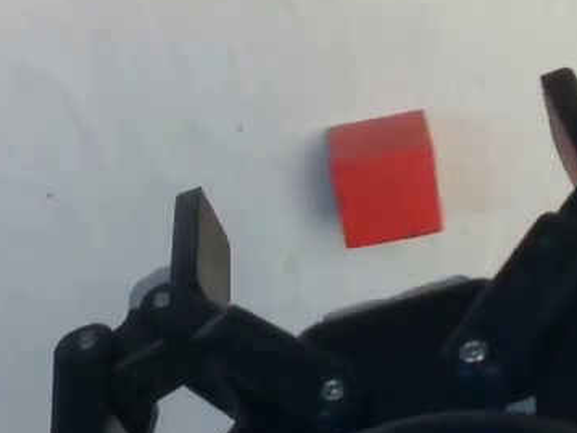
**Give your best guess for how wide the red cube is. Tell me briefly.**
About 1.9 inches across.

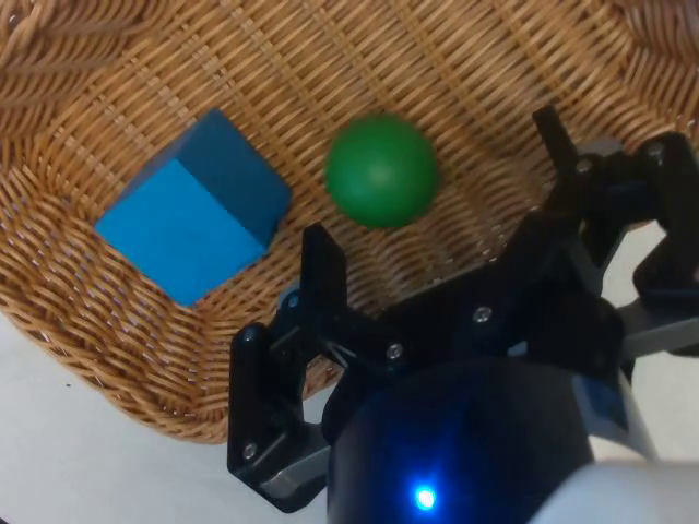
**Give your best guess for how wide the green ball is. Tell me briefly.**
About 1.7 inches across.

